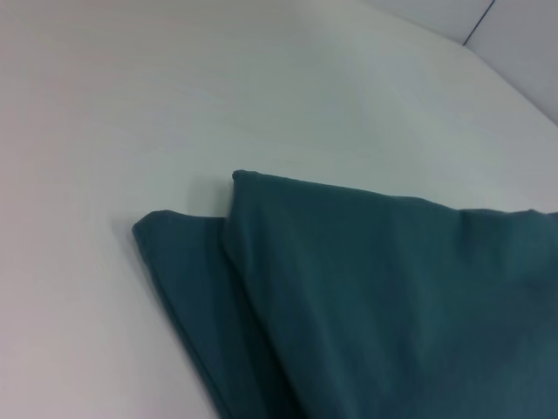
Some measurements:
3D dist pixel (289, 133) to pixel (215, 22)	20.7 cm.
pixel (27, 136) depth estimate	30.6 cm.
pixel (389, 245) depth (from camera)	38.8 cm.
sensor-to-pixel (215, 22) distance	59.2 cm.
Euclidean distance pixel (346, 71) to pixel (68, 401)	56.3 cm.
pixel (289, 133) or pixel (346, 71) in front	Pixel (289, 133).
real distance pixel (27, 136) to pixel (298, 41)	44.6 cm.
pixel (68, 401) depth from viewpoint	20.5 cm.
